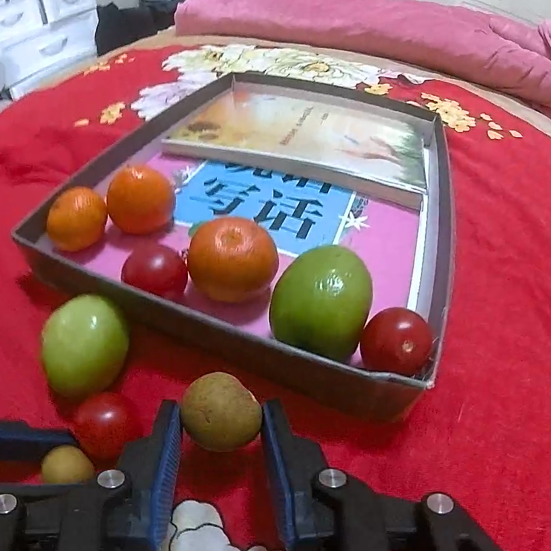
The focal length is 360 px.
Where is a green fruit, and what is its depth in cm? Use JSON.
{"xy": [320, 305], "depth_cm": 12.5}
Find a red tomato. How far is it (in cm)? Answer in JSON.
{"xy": [398, 336], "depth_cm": 11.6}
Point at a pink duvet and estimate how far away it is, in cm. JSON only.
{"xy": [450, 48], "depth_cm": 41.0}
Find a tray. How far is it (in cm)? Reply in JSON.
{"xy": [411, 262], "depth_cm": 18.4}
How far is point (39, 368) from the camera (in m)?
0.168
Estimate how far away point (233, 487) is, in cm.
12.9
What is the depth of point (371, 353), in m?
0.121
